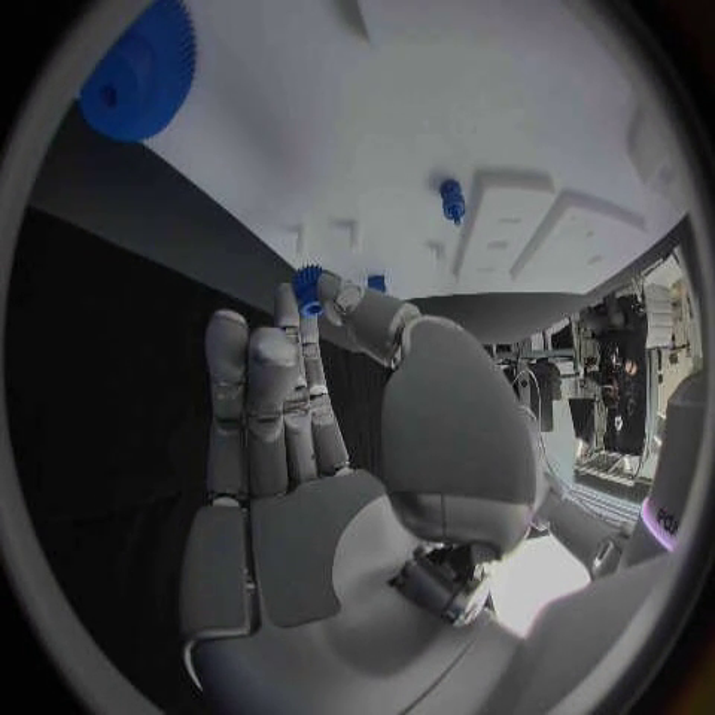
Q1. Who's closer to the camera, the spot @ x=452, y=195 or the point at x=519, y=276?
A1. The spot @ x=452, y=195

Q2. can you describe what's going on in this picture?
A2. a grey robot hand is holding a small blue toothed part between its thumb and fingers, seen through a round fisheye view. there's a pale surface above it with a few other blue parts, including a big gear at the top left. off to the right you can see a cluttered room with equipment and cables.

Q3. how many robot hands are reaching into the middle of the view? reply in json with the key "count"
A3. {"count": 1}

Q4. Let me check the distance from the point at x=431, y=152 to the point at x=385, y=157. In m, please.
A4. Approx. 0.025 metres

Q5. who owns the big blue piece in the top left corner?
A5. there's no way to tell who owns it from the photo.

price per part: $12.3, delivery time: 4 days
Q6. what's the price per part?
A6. $12.3 per part

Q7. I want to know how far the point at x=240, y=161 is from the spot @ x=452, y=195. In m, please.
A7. Approx. 0.120 metres

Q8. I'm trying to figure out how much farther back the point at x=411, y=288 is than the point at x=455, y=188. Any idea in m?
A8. Approx. 0.146 metres

